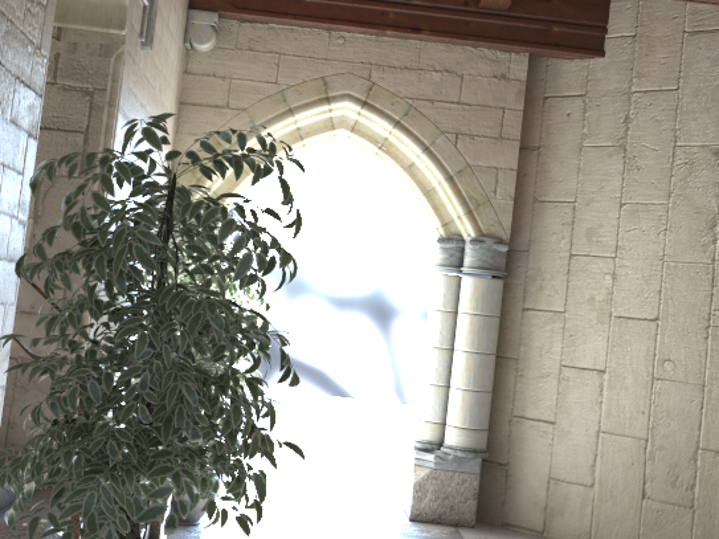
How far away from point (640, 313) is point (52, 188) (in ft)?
11.5

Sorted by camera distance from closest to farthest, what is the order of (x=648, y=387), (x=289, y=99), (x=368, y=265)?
1. (x=648, y=387)
2. (x=289, y=99)
3. (x=368, y=265)

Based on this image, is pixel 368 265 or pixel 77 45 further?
pixel 368 265

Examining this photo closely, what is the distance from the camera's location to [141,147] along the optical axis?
5935 millimetres

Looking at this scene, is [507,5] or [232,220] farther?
[507,5]

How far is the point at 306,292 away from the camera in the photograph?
29.7 feet

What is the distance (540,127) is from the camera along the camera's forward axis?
293 inches

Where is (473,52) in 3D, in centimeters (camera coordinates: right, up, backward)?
(71, 135, -729)

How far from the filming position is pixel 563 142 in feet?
24.0

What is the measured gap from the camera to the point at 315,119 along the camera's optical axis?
736 centimetres

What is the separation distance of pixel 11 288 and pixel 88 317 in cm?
142

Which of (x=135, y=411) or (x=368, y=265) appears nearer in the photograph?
(x=135, y=411)

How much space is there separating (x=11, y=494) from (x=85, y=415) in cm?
182

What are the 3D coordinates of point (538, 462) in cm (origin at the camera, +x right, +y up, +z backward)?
(109, -118, -720)

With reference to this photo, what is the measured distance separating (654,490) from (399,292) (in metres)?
2.97

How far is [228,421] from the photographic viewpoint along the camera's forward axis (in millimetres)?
2814

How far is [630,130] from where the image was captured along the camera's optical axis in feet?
23.0

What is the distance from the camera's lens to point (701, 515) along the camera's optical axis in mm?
6477

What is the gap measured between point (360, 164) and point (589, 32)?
2.47 metres

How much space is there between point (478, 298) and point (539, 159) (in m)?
0.99

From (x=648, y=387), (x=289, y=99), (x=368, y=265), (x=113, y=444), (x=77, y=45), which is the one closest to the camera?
(x=113, y=444)

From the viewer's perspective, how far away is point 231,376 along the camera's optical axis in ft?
9.48

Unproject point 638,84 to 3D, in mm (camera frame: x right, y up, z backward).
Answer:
(1666, 1107, -7009)
